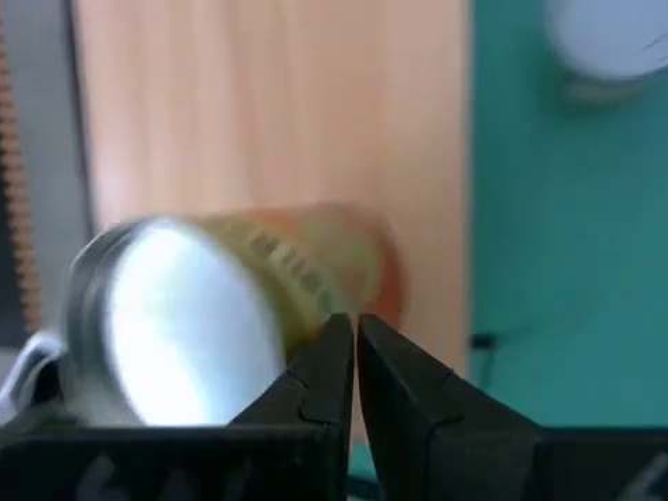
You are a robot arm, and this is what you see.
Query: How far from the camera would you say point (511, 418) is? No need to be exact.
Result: 61 millimeters
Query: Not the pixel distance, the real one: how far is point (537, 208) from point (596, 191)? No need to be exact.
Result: 33 millimeters
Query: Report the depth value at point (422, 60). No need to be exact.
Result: 166 millimeters
